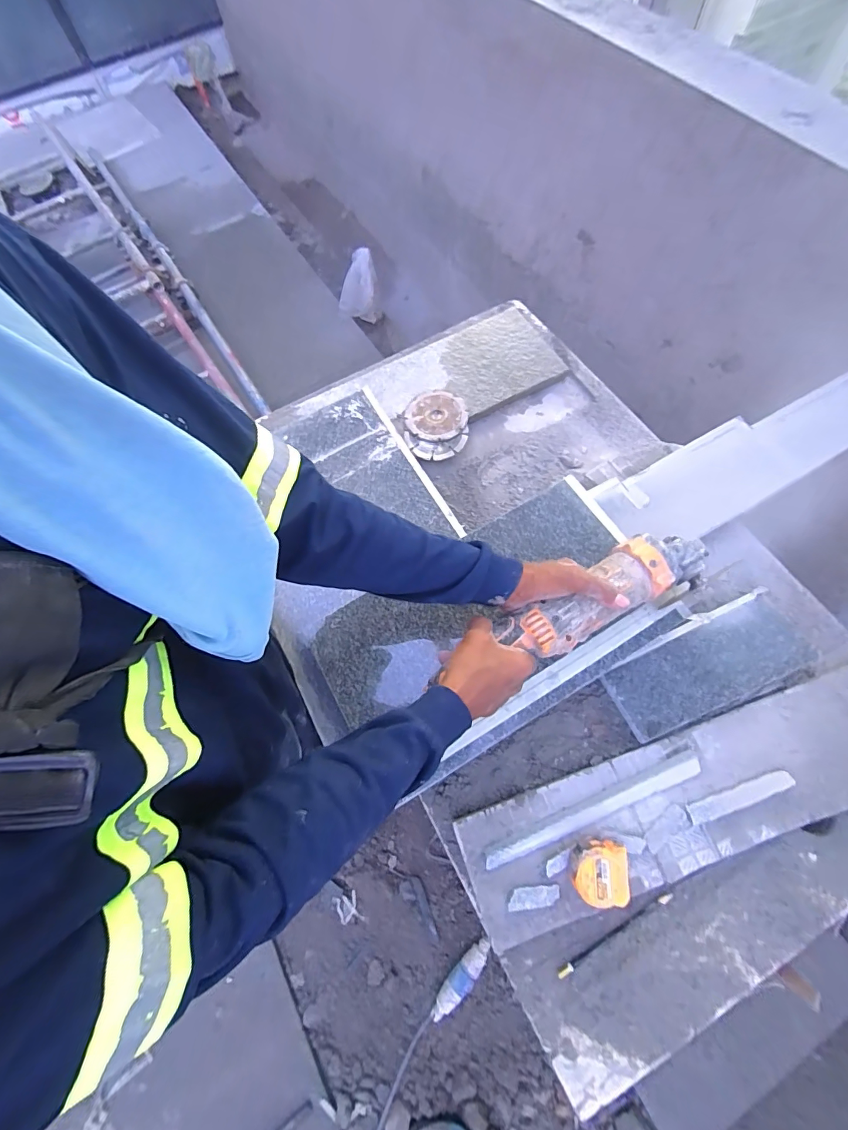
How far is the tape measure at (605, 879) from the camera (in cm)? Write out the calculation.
Edge pixels: (601, 839), (601, 910)
True size ≈ 7.8 cm
Apparent size = 910 - 839 = 71 px
Focal length ≈ 440 px
Depth = focal length · true size / apparent size = 440 · 7.8 / 71 = 48.3 cm
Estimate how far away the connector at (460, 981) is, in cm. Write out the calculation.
Edge pixels: (489, 942), (432, 1021)
True size ≈ 23.5 cm
Apparent size = √((489 - 432)² + (1021 - 942)²) = 97 px
Depth = focal length · true size / apparent size = 440 · 23.5 / 97 = 106.6 cm
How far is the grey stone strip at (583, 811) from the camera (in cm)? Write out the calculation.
Edge pixels: (485, 862), (698, 760)
True size ≈ 27.2 cm
Apparent size = √((698 - 485)² + (862 - 760)²) = 236 px
Depth = focal length · true size / apparent size = 440 · 27.2 / 236 = 50.7 cm
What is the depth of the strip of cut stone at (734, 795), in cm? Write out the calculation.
Edge pixels: (689, 817), (792, 777)
True size ≈ 12.7 cm
Apparent size = √((792 - 689)² + (817 - 777)²) = 110 px
Depth = focal length · true size / apparent size = 440 · 12.7 / 110 = 50.8 cm
